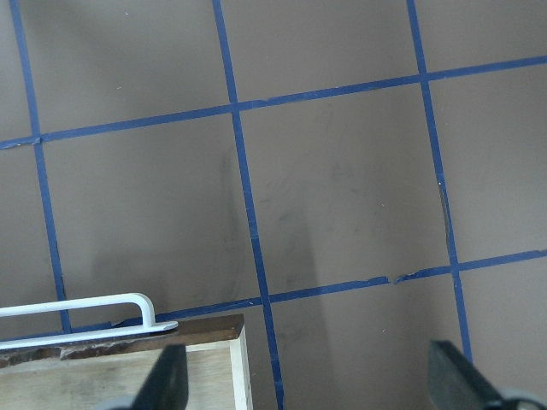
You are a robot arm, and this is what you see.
Q: Which of the point at (159, 274) and the point at (63, 374) is at the front, depth-wise?
A: The point at (63, 374)
Q: How far is the point at (113, 97) from me, looking through this camera?
A: ~0.485 m
Q: Find the depth of the point at (340, 137).
A: ~0.491 m
Q: How much extra depth does the point at (323, 21) have over the point at (162, 377)?
A: ~0.371 m
